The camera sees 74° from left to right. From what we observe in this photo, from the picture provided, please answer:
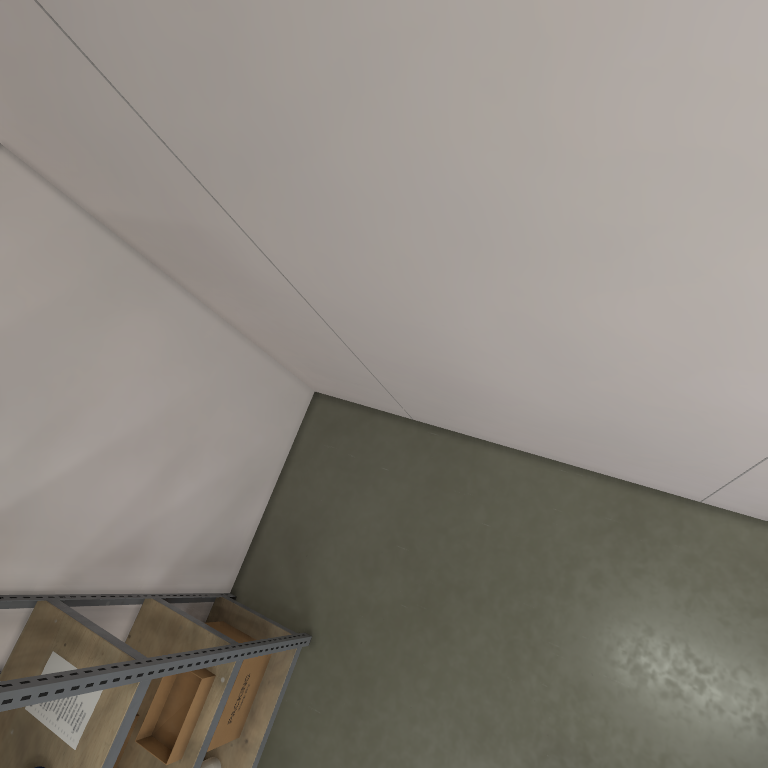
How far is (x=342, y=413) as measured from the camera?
2451 mm

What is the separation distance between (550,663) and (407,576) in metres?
0.601

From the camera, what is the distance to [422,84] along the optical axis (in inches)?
22.65

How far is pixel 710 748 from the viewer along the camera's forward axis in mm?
1607

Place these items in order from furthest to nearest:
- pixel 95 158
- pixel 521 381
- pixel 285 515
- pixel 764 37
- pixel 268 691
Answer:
1. pixel 285 515
2. pixel 268 691
3. pixel 521 381
4. pixel 95 158
5. pixel 764 37

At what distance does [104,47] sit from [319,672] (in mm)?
2121

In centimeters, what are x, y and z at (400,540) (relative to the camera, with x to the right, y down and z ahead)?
(6.9, 65.7, 214.7)

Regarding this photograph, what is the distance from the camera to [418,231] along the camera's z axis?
33.81 inches

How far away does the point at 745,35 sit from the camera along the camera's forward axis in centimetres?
41.5

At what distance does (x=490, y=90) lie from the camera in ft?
1.807

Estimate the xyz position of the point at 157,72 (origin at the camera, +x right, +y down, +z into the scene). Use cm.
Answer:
(-31.9, -43.9, 72.0)

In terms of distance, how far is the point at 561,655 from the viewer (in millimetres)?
1820

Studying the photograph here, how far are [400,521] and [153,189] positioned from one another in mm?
1584

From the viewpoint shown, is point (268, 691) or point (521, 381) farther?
point (268, 691)

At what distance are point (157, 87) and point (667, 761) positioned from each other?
2232 mm

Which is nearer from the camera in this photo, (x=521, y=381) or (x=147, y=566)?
(x=521, y=381)

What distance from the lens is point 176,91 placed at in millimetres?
744

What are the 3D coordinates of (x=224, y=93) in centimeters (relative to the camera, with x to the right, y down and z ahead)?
(-22.2, -40.4, 71.0)

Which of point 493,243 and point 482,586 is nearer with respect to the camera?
point 493,243

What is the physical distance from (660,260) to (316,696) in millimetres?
2043

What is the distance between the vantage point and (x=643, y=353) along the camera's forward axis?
0.972 meters

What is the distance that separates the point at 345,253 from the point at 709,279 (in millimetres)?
630

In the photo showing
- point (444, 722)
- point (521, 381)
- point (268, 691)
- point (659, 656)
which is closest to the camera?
point (521, 381)
